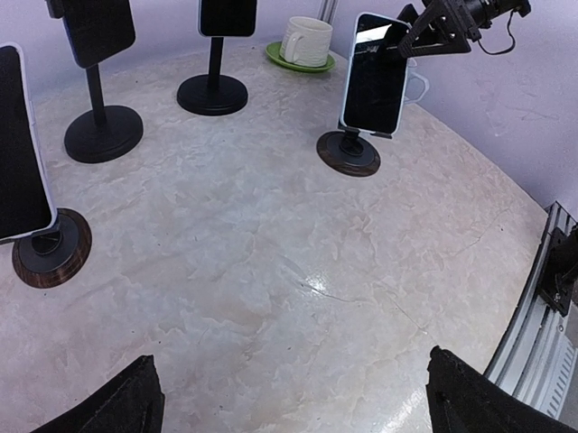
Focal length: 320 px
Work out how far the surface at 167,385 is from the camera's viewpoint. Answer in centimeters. 21.2
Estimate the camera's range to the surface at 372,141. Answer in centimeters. 48.0
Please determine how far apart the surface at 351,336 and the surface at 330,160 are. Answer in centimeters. 23.3
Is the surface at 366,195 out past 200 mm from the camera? Yes
